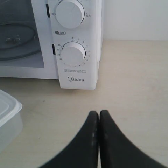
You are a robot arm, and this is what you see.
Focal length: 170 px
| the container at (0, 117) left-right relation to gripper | Left. |
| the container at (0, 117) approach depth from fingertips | 13.2 centimeters. |
